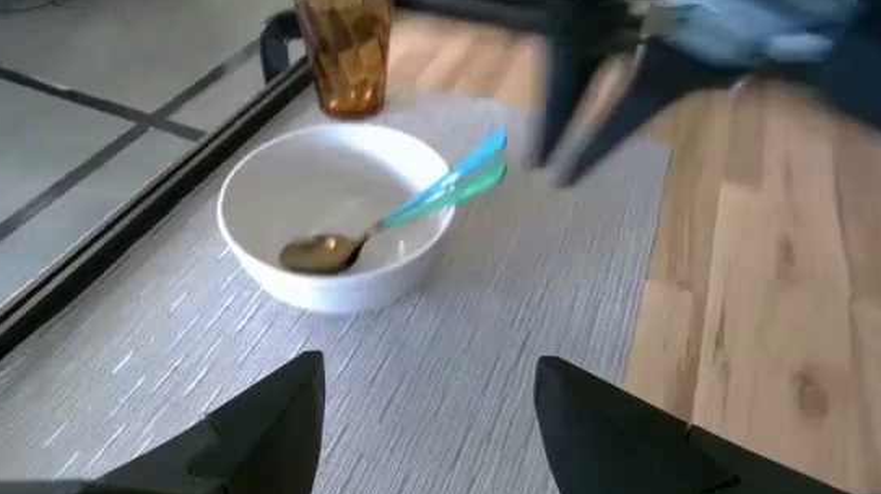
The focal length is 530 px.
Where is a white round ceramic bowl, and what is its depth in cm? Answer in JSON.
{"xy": [334, 173], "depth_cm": 41.7}
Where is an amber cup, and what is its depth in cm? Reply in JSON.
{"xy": [345, 18], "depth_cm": 48.8}
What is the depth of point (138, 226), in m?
0.44
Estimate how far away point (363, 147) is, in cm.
40.9
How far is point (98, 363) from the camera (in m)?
0.36
